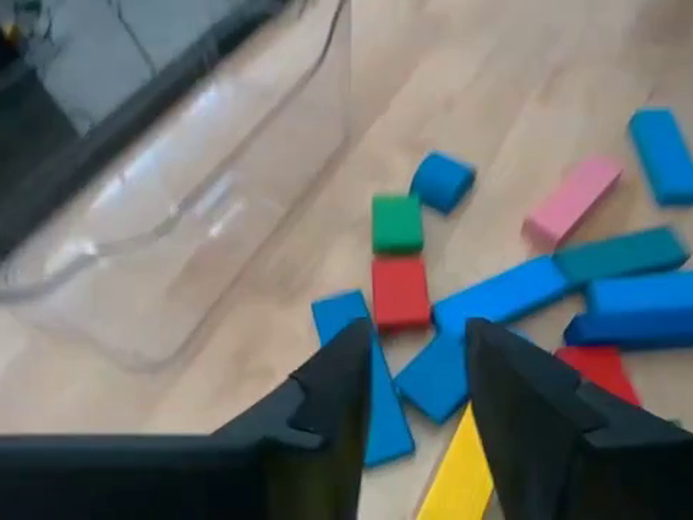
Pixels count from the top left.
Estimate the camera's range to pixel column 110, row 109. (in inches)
14.1 in

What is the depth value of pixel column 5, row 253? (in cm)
31.2 cm

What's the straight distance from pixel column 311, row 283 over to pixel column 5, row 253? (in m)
0.203 m

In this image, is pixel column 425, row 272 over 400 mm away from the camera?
no

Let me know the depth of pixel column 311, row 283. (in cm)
28.2 cm

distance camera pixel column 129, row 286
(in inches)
8.3 in

